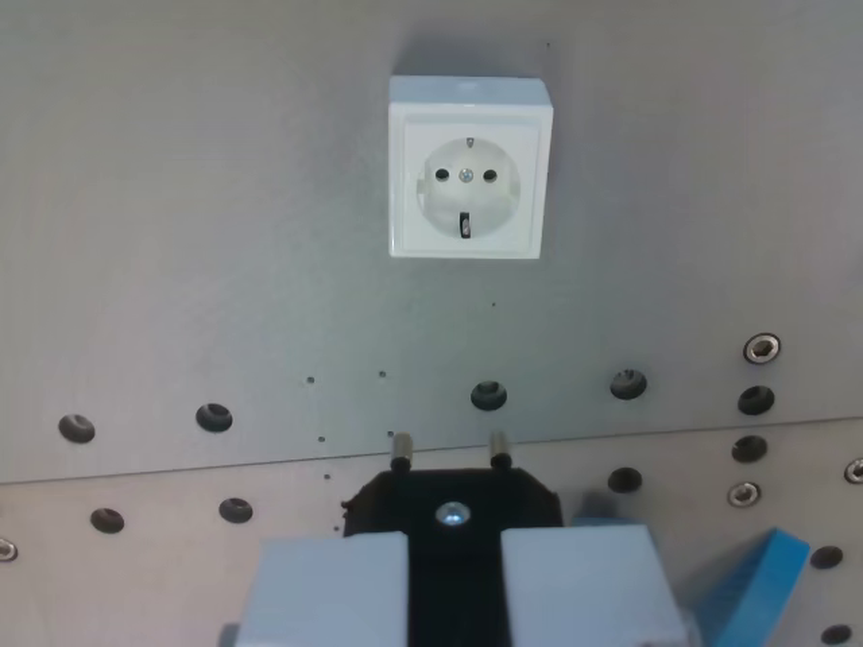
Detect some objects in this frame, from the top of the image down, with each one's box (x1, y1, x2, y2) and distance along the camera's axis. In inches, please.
1. white power socket: [390, 77, 553, 259], 12.5 in
2. blue plastic block: [693, 530, 809, 647], 17.8 in

